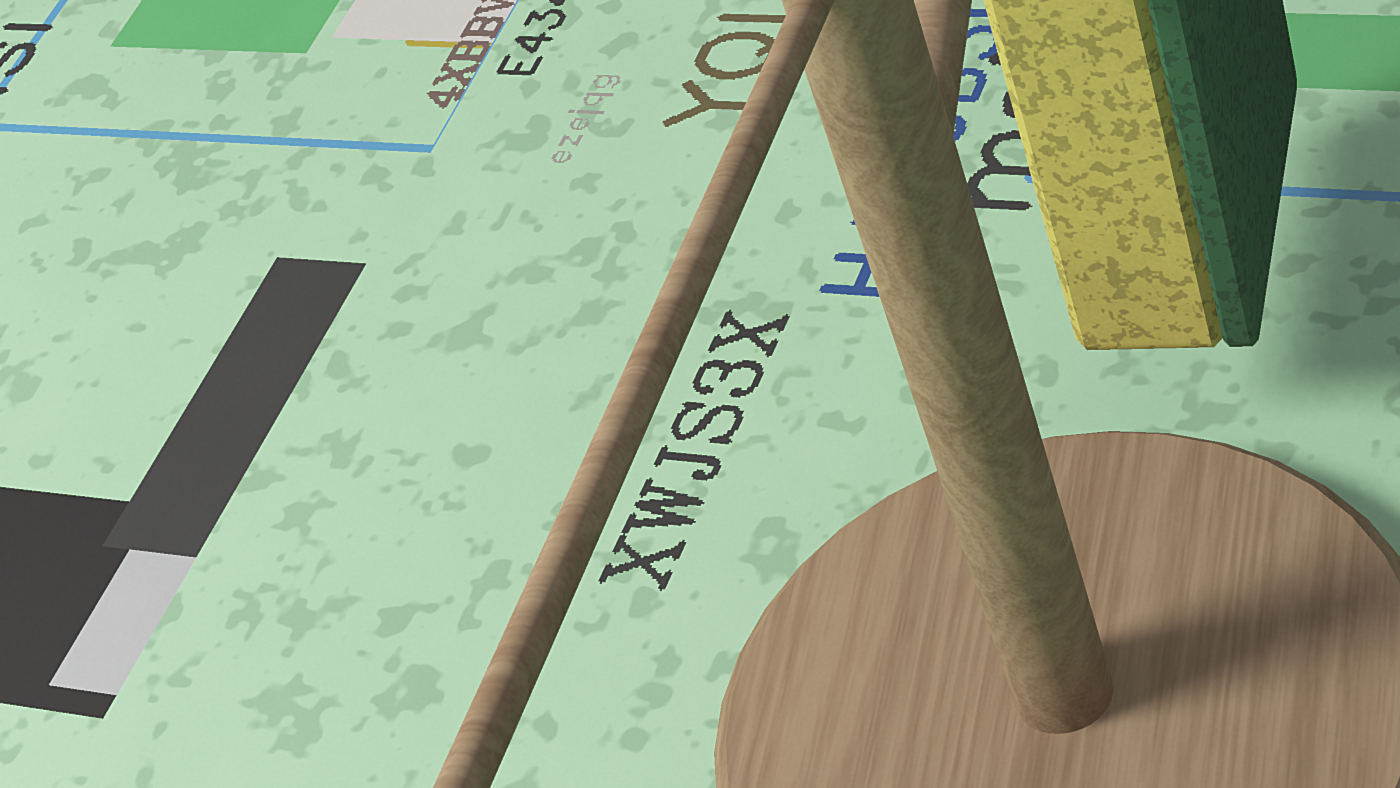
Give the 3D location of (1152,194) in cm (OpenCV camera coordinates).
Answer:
(7.8, -3.4, 52.6)

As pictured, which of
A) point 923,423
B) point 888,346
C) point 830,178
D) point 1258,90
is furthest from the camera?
point 830,178

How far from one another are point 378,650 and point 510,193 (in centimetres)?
13.1

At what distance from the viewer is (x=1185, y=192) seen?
0.525 metres

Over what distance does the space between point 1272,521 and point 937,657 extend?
2.53 inches

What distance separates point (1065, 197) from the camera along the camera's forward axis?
53.1cm

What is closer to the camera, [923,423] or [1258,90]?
[923,423]

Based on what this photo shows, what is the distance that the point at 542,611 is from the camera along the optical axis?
12.12 inches

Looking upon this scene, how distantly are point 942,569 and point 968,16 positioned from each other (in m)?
0.129

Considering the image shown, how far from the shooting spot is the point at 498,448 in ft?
2.066

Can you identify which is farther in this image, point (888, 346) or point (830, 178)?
point (830, 178)

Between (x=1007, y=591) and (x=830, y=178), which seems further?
(x=830, y=178)

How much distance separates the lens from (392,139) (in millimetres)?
712

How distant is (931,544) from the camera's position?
560mm

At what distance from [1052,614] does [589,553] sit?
0.197 meters

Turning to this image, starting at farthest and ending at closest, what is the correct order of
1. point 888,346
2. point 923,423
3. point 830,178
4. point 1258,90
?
1. point 830,178
2. point 888,346
3. point 1258,90
4. point 923,423

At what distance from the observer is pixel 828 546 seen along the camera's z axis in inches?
22.30

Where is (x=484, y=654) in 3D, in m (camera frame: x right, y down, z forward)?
(-0.042, 0.051, 0.591)

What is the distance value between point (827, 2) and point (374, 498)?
0.253 metres

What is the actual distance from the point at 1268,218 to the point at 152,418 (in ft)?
0.824

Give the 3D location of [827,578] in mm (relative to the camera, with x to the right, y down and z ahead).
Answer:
(24, 34, 561)

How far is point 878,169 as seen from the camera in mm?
431

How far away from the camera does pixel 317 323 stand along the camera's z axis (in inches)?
26.51
